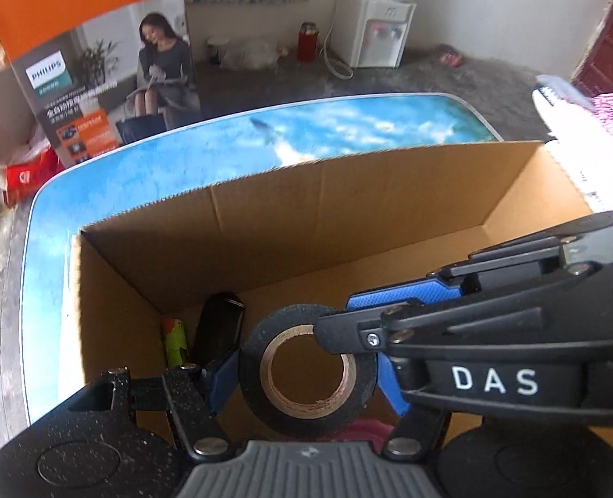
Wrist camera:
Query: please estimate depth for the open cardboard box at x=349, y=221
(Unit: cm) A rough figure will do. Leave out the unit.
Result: 22
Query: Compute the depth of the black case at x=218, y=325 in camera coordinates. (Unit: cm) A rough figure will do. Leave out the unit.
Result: 22
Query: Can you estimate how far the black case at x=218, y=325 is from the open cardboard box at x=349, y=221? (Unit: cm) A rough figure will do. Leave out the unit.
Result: 11
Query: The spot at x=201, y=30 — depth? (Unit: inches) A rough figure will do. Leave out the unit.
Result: 46
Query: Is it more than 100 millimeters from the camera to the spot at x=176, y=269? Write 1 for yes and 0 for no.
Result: 1
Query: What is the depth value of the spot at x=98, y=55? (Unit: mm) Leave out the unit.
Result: 568
